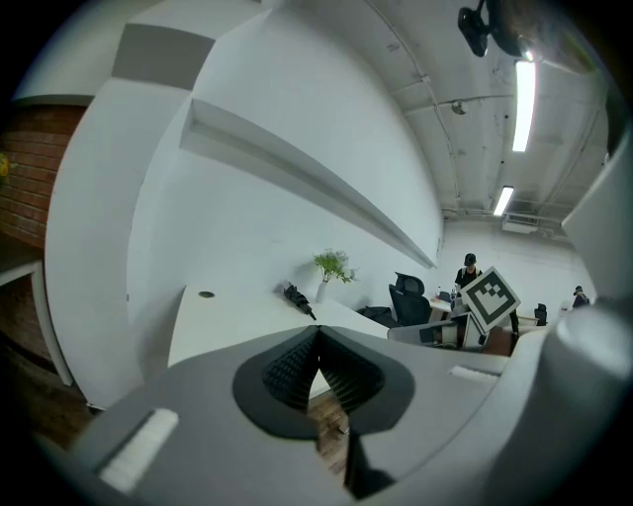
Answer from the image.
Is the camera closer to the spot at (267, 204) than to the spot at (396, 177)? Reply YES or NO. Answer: YES.
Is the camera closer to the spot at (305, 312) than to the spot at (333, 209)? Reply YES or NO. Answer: YES.
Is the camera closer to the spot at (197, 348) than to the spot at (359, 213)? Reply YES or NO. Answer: YES.
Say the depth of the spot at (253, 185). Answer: Roughly 0.652 meters from the viewpoint.
